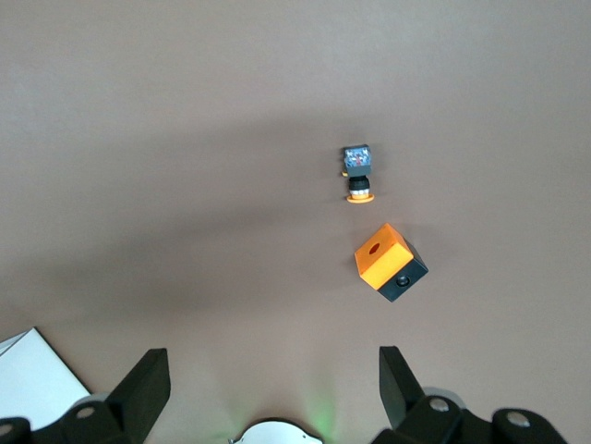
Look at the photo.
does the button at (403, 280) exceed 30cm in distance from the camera Yes
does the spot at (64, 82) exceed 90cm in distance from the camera No
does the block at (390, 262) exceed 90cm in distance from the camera No
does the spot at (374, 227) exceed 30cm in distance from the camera Yes
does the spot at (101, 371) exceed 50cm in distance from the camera Yes
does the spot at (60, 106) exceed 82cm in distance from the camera No
